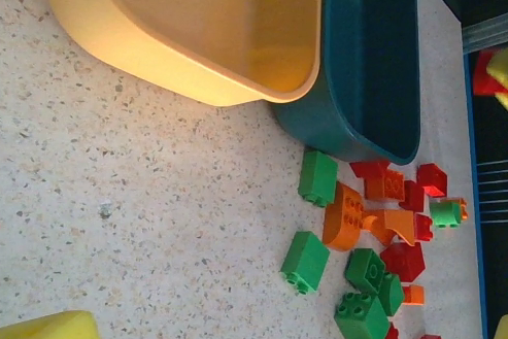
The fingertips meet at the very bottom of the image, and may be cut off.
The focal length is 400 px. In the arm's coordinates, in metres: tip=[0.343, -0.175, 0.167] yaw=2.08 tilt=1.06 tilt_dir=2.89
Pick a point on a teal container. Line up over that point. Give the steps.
Teal container: pixel (359, 114)
Going straight down, the gripper lands at: (45, 301)
Gap right in the image: about 0.273 m
Gap up in the image: about 0.177 m
Image right, in the arm's axes = (cos(yaw), sin(yaw)) = (cos(2.08), sin(2.08)) = (-0.487, 0.873)
Image up, in the arm's axes = (-sin(yaw), cos(yaw)) = (-0.873, -0.487)
Move = gap right * image right + gap up * image up = 0.273 * (-0.487, 0.873) + 0.177 * (-0.873, -0.487) = (-0.287, 0.152) m
New position = tip + move = (0.343, -0.175) + (-0.287, 0.152) = (0.056, -0.023) m
Distance to move = sqrt((-0.287)^2 + 0.152^2) = 0.325 m
Lined up before the move (within 0.02 m)? 0.325 >= 0.02, so no
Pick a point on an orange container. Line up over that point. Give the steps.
Orange container: pixel (212, 20)
Going straight down, the gripper lands at: (45, 301)
Gap right in the image: about 0.081 m
Gap up in the image: about 0.188 m
Image right, in the arm's axes = (cos(yaw), sin(yaw)) = (cos(2.08), sin(2.08)) = (-0.487, 0.873)
Image up, in the arm's axes = (-sin(yaw), cos(yaw)) = (-0.873, -0.487)
Move = gap right * image right + gap up * image up = 0.081 * (-0.487, 0.873) + 0.188 * (-0.873, -0.487) = (-0.204, -0.021) m
New position = tip + move = (0.343, -0.175) + (-0.204, -0.021) = (0.139, -0.196) m
Distance to move = sqrt((-0.204)^2 + (-0.021)^2) = 0.205 m
Lined up before the move (within 0.02 m)? 0.205 >= 0.02, so no
